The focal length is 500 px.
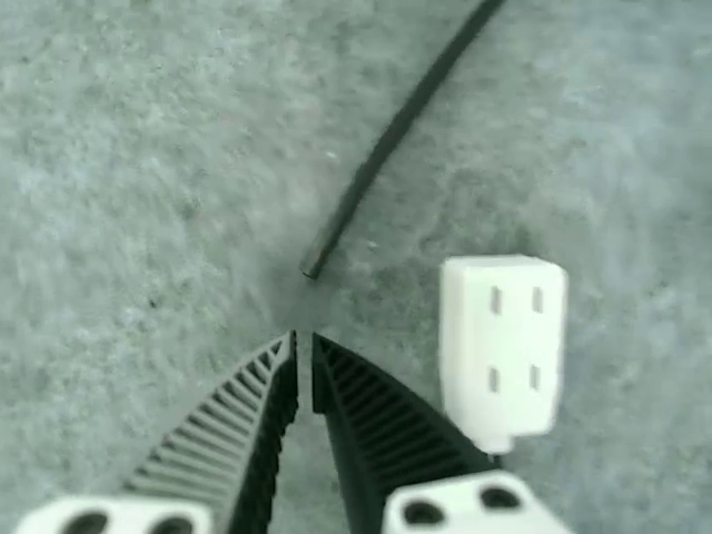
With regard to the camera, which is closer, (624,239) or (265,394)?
(265,394)

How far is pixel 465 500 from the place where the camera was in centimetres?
7.2

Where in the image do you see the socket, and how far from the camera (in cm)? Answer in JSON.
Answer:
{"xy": [502, 345], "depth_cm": 13.4}

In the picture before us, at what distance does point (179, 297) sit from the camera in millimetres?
143

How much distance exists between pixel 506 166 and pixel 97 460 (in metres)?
0.15

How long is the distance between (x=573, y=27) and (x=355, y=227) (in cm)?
10.0

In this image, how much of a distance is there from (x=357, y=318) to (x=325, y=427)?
0.03 m

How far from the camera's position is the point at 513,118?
0.529ft

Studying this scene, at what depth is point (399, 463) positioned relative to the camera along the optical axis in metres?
0.09

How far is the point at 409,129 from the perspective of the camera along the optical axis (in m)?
0.16

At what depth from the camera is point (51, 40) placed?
0.14 meters

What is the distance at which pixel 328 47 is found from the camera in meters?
0.15

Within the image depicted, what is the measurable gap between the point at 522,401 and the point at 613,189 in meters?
0.08

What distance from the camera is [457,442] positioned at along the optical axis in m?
0.09

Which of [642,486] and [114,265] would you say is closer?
[114,265]

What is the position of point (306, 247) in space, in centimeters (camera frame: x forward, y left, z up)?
(14.9, 1.4, 0.6)

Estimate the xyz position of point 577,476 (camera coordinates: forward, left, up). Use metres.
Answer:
(0.160, -0.071, -0.066)

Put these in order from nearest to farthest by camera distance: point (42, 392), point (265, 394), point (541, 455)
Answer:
1. point (265, 394)
2. point (42, 392)
3. point (541, 455)
